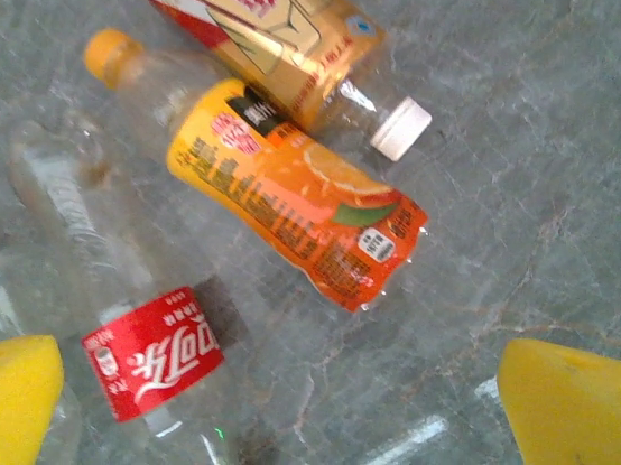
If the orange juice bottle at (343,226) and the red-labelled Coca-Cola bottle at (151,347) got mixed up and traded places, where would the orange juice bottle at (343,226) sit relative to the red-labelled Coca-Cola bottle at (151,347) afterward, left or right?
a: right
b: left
b: left
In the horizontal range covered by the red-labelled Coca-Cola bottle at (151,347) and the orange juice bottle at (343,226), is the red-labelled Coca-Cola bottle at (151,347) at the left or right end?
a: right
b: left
b: left
